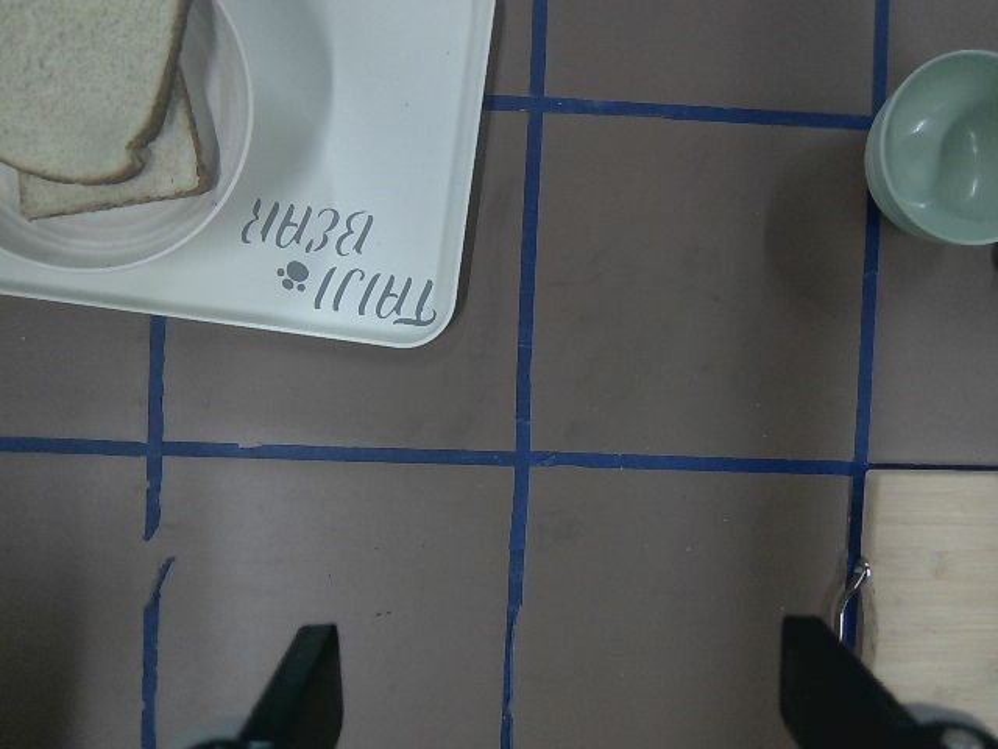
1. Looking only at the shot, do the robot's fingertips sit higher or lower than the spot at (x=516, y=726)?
Higher
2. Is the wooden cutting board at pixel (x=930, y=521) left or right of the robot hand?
Right
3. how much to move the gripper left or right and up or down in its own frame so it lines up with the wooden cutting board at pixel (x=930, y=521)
Right 275 mm; down 77 mm
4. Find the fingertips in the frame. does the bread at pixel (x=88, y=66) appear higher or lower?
Higher
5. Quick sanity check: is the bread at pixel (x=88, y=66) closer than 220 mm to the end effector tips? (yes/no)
No
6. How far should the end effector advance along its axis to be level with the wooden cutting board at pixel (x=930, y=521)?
Roughly 322 mm
